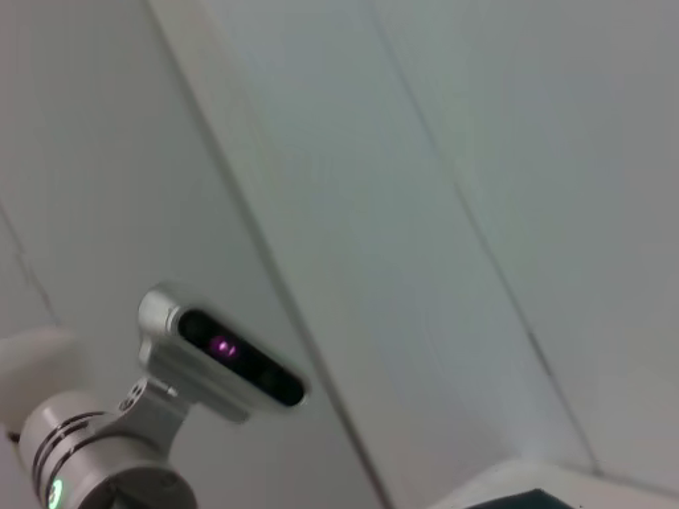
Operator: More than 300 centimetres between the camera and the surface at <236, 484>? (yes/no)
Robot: No.
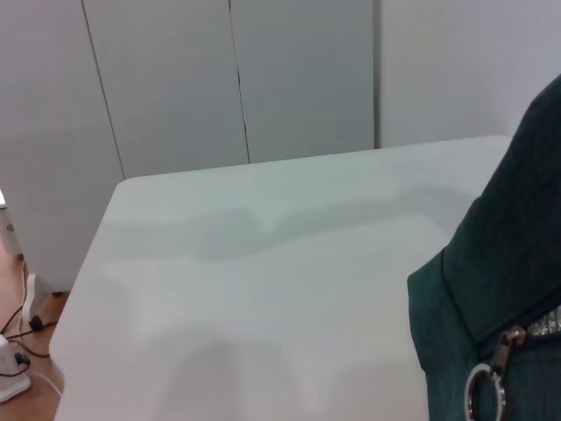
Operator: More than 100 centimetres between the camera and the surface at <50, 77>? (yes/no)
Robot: Yes.
